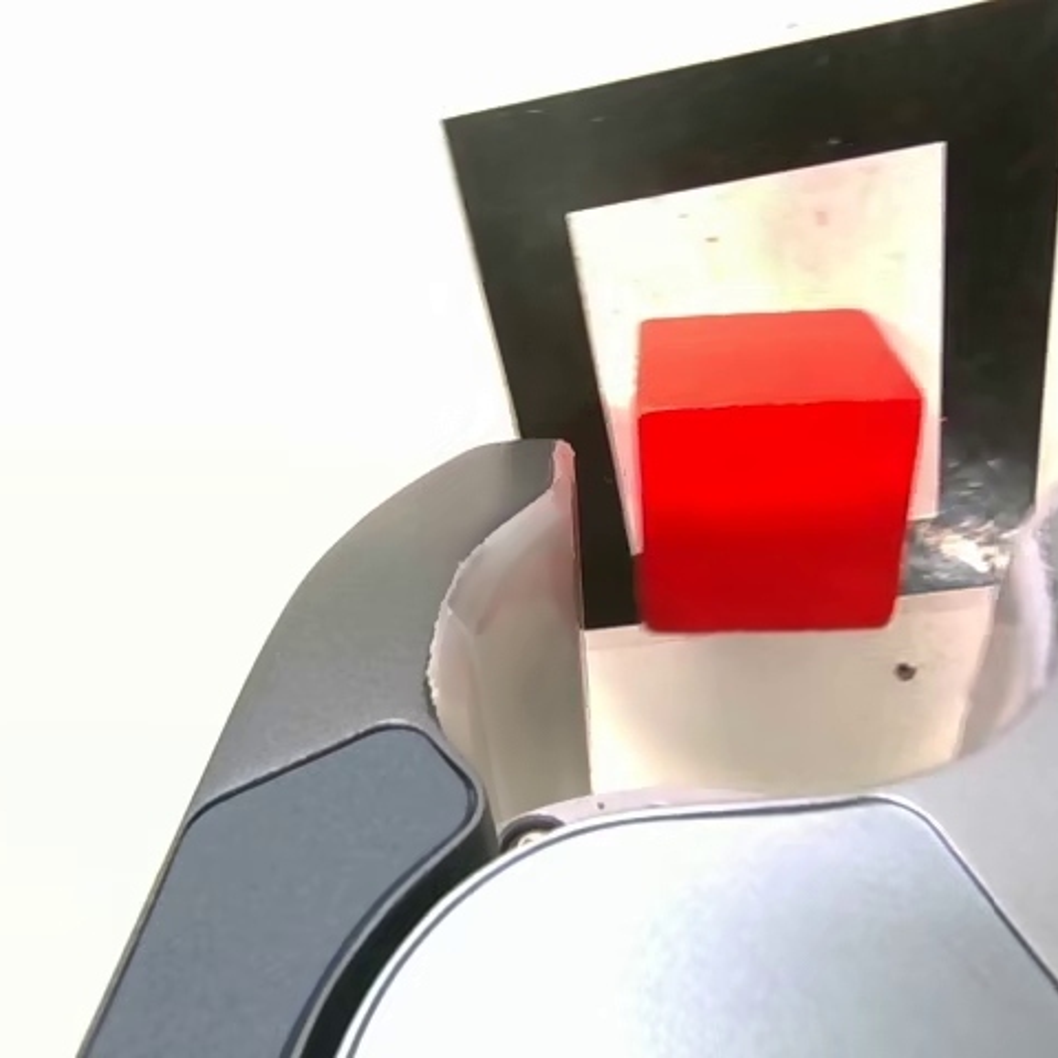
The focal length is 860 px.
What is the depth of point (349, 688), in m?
0.077
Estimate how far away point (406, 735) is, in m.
0.072
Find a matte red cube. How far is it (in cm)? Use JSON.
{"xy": [774, 419], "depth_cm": 12.0}
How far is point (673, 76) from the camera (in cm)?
13.5
